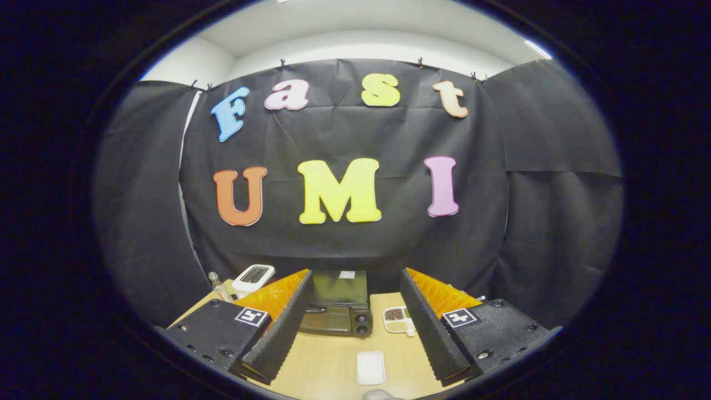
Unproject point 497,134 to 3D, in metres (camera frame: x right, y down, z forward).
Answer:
(0.785, -0.452, 0.715)

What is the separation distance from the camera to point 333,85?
713 mm

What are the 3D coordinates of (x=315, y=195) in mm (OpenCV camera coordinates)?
(-194, -35, 758)

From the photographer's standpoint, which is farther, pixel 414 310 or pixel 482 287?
pixel 482 287

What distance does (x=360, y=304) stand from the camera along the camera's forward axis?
0.39 metres

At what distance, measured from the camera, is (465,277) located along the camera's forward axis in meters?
0.76

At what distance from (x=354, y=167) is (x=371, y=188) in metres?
0.13

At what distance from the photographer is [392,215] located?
2.479 ft

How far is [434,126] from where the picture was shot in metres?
0.73

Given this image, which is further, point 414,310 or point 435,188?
point 435,188

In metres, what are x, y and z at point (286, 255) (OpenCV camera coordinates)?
(-0.337, 0.275, 0.736)

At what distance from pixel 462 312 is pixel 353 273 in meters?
0.56

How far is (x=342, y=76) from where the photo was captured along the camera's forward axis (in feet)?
2.31

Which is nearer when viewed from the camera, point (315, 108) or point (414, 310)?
point (414, 310)

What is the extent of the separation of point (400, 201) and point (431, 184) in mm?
166

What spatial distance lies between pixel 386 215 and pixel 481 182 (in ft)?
1.73

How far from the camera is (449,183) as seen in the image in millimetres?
735

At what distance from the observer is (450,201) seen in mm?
738

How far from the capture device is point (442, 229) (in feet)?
2.46

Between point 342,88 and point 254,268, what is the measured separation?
1.07 meters
